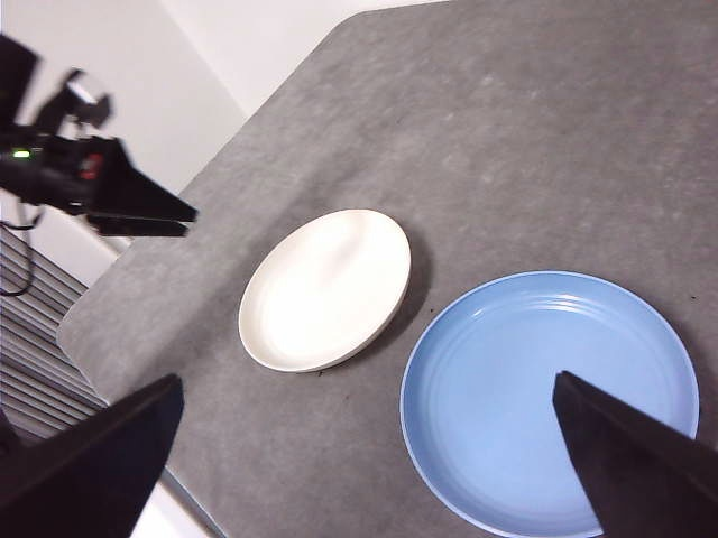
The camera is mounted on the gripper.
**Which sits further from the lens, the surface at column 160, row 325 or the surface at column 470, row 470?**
The surface at column 160, row 325.

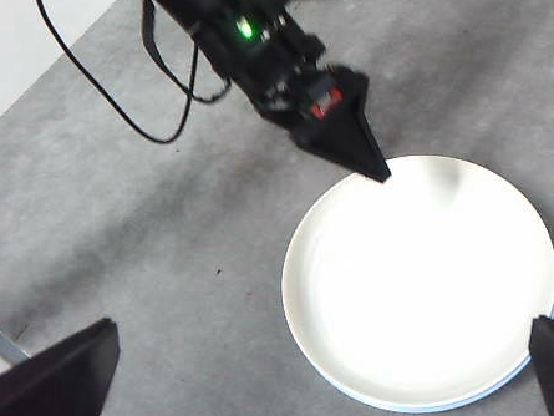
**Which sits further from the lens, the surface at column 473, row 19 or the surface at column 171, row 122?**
The surface at column 171, row 122.

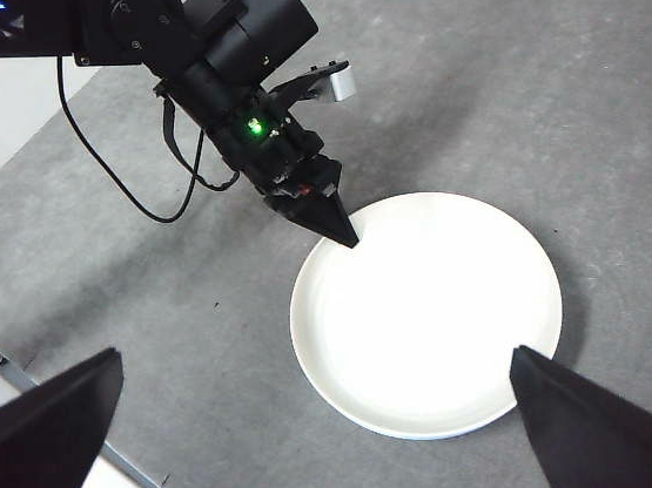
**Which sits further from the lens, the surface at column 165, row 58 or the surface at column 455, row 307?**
The surface at column 455, row 307.

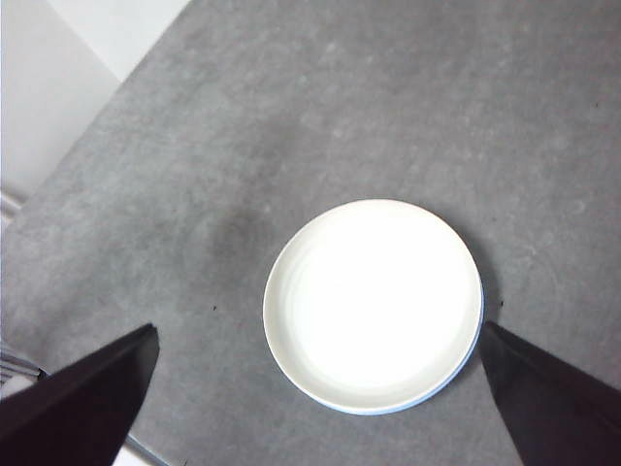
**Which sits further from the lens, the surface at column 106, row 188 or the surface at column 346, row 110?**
The surface at column 106, row 188.

